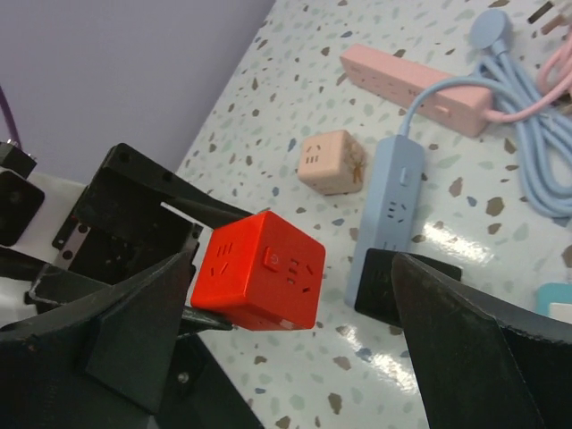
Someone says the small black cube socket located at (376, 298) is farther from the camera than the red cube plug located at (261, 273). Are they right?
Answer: yes
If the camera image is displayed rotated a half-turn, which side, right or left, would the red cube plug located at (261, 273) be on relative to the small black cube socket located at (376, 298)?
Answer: right
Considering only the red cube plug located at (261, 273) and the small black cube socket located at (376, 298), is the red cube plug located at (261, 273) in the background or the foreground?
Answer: the foreground
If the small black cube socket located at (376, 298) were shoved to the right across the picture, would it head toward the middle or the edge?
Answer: the edge
